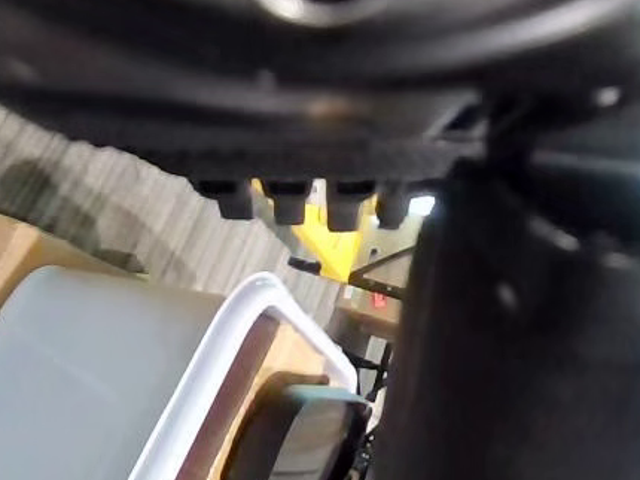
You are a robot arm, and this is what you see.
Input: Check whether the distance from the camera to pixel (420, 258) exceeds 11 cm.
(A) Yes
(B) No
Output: B
